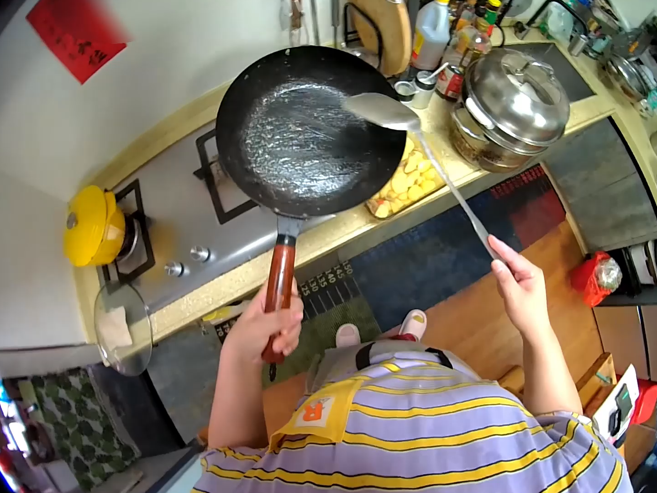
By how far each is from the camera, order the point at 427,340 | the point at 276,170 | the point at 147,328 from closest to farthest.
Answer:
the point at 276,170
the point at 147,328
the point at 427,340

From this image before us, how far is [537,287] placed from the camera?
11.46 inches

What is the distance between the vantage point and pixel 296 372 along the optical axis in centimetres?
140.0

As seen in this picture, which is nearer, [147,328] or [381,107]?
[381,107]

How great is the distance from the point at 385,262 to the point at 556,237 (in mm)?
1307

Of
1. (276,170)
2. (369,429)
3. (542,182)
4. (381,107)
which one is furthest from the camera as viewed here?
(542,182)

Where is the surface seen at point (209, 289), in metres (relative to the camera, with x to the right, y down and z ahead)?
(-0.301, 0.107, 0.660)

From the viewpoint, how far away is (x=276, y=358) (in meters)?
0.33

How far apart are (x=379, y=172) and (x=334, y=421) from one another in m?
0.35

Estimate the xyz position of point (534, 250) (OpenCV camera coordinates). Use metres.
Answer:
(1.455, 0.035, 1.619)

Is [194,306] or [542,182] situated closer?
[194,306]

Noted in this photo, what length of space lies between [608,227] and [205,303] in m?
2.02

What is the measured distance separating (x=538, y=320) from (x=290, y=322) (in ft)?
1.07

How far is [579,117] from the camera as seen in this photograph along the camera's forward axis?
0.67 metres

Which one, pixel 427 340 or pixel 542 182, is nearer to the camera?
pixel 427 340

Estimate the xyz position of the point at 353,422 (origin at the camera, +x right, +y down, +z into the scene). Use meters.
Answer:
(0.019, 0.180, 0.248)

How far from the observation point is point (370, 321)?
4.656 ft

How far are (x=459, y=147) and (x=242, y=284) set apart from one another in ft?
2.10

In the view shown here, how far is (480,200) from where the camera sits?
1561 millimetres

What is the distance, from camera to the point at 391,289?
1.44 metres

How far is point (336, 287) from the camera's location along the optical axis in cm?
146.2

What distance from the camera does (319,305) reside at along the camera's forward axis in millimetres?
1447

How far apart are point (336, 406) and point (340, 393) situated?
27mm
